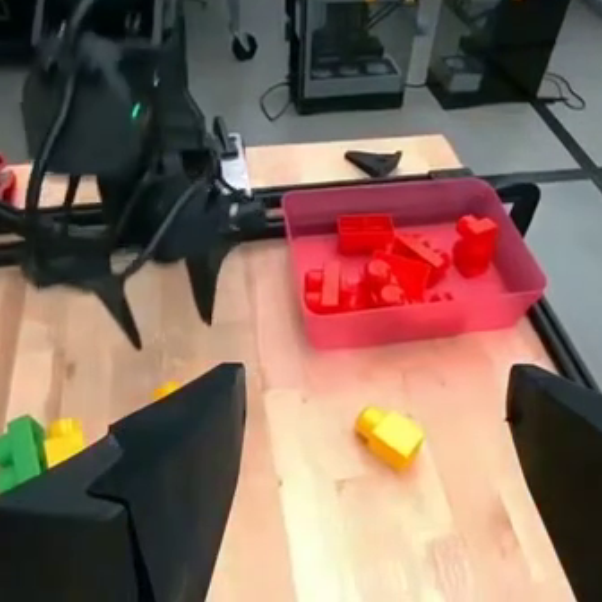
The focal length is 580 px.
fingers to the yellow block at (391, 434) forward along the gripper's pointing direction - 332 millimetres.
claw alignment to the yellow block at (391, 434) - Right 44 millimetres, then down 245 millimetres.
